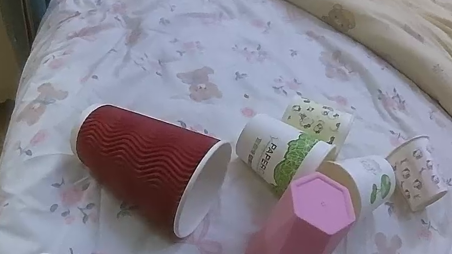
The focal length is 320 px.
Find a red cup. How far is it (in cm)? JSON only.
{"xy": [165, 169], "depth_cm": 22.4}
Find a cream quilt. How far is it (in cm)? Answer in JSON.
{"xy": [430, 23], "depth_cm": 53.4}
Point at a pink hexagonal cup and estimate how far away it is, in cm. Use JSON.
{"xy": [313, 215], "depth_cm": 19.3}
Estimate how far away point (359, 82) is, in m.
0.450
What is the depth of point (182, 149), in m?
0.227
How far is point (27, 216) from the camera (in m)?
0.239
